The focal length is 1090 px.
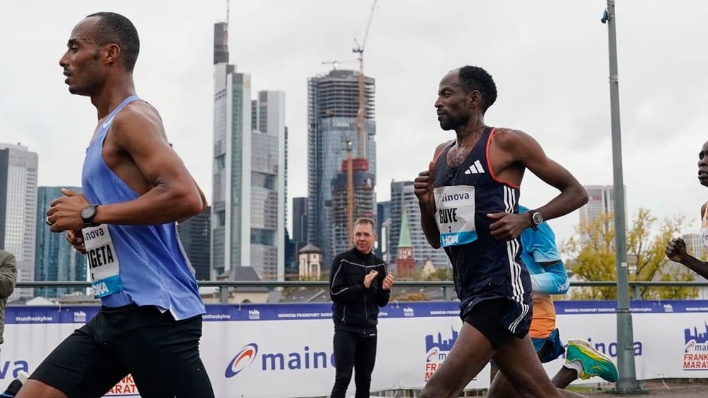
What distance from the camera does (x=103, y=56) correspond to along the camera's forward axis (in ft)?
13.8

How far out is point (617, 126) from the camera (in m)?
14.8

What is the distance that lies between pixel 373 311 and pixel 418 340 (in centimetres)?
380

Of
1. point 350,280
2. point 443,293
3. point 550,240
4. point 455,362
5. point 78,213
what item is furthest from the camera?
point 443,293

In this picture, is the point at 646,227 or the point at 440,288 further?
the point at 646,227

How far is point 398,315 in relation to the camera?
13.8m

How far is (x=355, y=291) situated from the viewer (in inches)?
391

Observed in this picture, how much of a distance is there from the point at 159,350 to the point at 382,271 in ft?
20.6

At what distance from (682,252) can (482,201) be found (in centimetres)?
166

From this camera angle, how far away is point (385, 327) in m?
13.7

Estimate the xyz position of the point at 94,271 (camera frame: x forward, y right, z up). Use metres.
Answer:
(4.02, -0.94, -0.26)

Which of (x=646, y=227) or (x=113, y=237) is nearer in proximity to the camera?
(x=113, y=237)

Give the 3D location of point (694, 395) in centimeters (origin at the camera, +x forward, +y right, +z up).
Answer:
(1429, 456, -264)

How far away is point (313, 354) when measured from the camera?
1313cm

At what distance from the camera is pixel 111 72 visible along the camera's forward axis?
13.9ft

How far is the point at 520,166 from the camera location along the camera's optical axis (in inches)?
207

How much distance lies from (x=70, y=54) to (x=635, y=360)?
484 inches

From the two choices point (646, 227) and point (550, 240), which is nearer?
point (550, 240)

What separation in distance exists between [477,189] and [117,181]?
181 centimetres

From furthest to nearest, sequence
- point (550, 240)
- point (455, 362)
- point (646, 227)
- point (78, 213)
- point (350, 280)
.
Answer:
point (646, 227), point (350, 280), point (550, 240), point (455, 362), point (78, 213)

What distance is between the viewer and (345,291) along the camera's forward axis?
9.92 m

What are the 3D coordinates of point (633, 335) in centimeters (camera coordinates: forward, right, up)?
(1459, 380, -187)

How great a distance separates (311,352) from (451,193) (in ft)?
27.0
